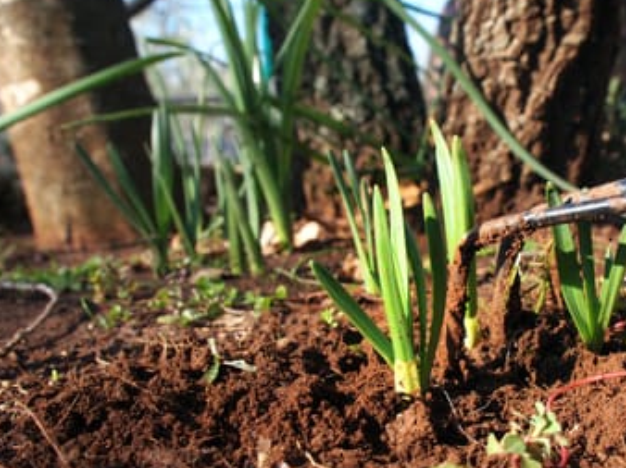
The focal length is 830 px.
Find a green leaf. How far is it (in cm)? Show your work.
Location: (354, 313)
Edges: (312, 261), (393, 363)
Apparent size = √((393 - 312)² + (363 - 261)²) = 130 px
True size ≈ 6.7 cm
Depth = focal length · true size / apparent size = 830 · 6.7 / 130 = 42.8 cm
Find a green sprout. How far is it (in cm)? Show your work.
Location: (400, 289)
Edges: (384, 150), (408, 394)
Apparent size = √((408 - 384)² + (394 - 150)²) = 245 px
True size ≈ 12.7 cm
Depth = focal length · true size / apparent size = 830 · 12.7 / 245 = 43.0 cm
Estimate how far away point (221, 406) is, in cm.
43.7
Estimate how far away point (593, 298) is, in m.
0.457
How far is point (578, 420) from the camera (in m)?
0.437
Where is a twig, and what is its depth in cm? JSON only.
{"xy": [606, 378], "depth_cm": 45.5}
